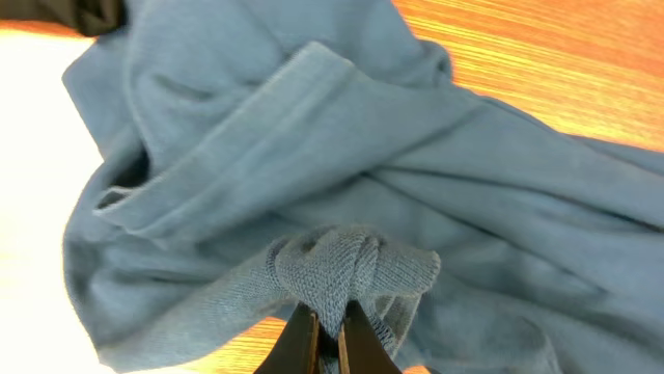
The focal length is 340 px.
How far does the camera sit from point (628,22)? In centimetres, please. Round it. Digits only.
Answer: 27
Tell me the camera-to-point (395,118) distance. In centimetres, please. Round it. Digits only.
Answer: 19
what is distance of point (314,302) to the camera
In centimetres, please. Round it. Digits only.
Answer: 8
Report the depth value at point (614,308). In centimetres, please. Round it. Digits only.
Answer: 25
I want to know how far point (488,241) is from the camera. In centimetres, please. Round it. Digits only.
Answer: 24
